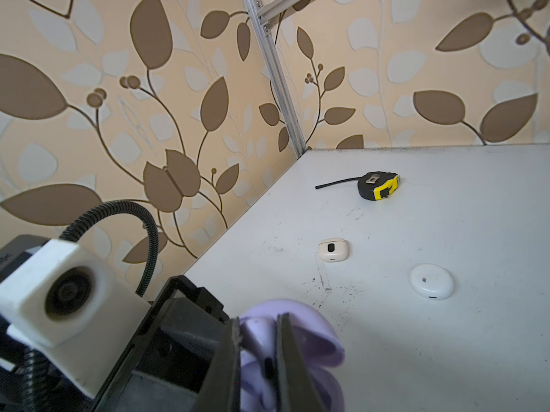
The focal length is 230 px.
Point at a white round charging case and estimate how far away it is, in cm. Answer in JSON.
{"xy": [431, 282], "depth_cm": 32.2}
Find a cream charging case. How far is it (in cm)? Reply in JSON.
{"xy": [333, 249], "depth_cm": 42.7}
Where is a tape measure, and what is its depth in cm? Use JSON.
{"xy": [378, 186], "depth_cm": 49.0}
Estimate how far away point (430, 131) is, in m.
0.578
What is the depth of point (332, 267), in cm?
42.5
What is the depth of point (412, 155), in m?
0.579
